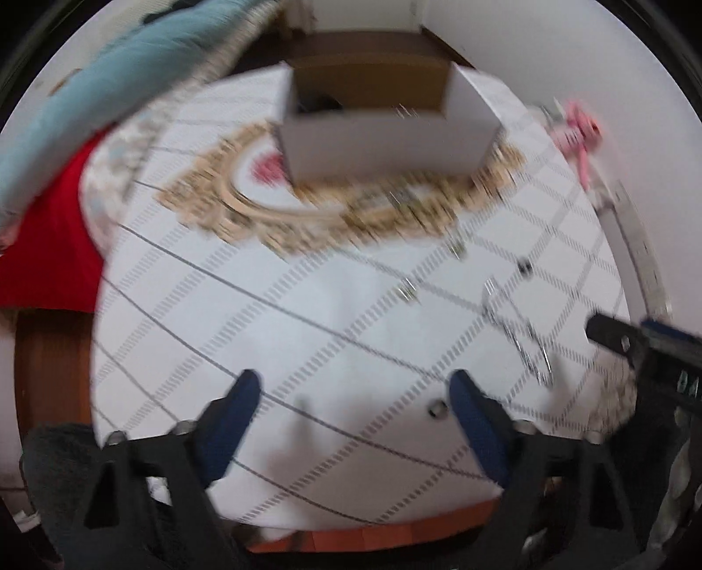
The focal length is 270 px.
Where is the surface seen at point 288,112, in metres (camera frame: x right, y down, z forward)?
(-0.055, -0.156, 0.183)

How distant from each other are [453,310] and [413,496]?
13.4 cm

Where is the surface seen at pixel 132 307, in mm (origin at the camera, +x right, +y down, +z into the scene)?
(-197, 8, 180)

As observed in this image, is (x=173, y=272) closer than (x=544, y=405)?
No

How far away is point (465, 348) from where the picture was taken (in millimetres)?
173

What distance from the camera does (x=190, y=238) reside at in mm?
200

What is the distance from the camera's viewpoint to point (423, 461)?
5.88 inches

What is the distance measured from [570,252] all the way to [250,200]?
305 mm

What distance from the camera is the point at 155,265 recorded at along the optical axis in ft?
0.631

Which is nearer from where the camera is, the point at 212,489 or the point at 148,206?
the point at 212,489

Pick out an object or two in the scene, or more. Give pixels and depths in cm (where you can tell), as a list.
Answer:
- silver chain (518, 328)
- white cardboard box (386, 132): 16.7 cm

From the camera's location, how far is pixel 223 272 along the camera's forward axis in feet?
0.623

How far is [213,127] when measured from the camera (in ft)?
0.825

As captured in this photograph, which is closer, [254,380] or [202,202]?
[254,380]

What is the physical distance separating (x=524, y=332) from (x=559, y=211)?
15.2 cm

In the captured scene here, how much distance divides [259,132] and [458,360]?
0.293 meters

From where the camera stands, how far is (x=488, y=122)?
15.3 cm

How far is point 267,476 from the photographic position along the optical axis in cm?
14.5
